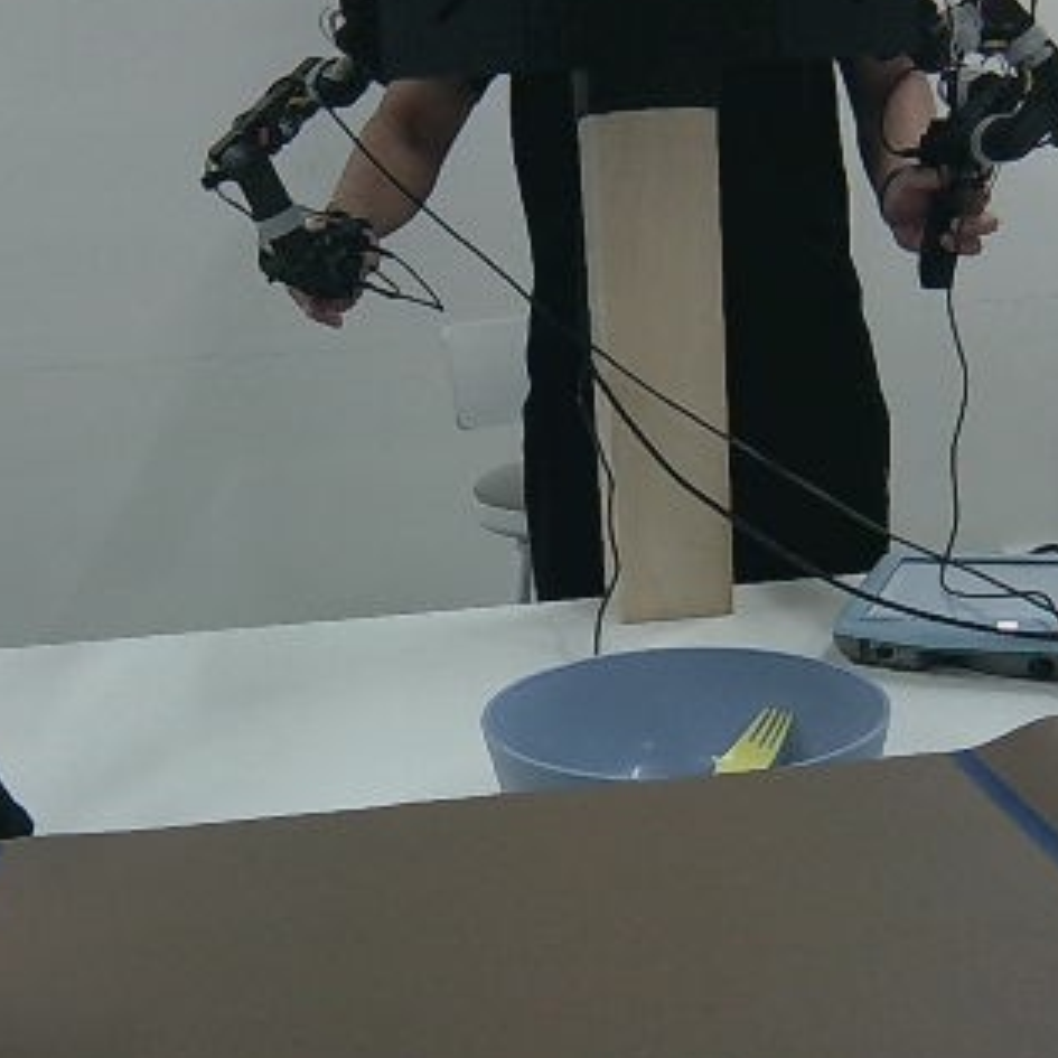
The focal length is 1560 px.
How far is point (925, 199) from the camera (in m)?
1.37
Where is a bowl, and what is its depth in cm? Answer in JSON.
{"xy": [639, 713], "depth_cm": 82.8}
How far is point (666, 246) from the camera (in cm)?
117.3
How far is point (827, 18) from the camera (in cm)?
113.9
